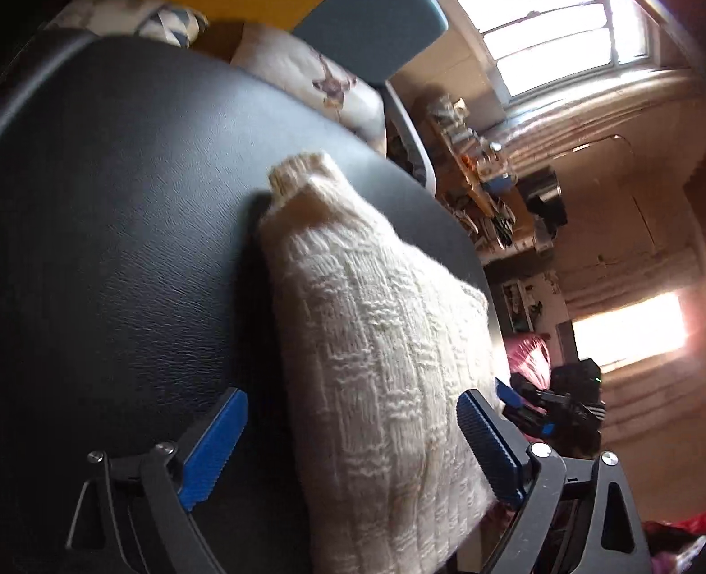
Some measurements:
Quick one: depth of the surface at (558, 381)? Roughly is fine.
33 cm
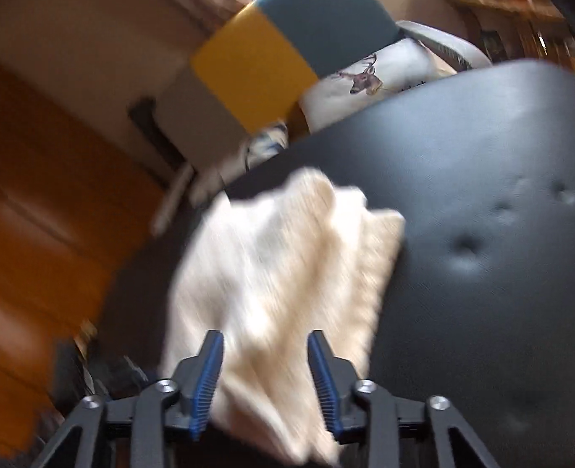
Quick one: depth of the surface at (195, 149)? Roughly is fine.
113 cm
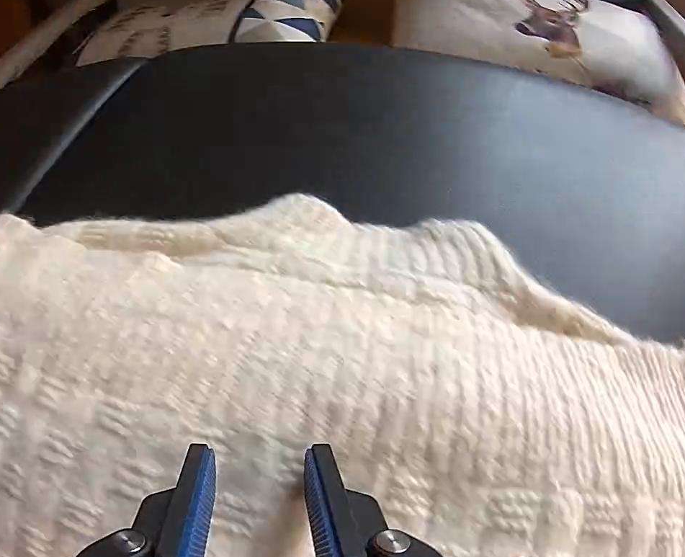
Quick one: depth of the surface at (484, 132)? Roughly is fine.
33 cm
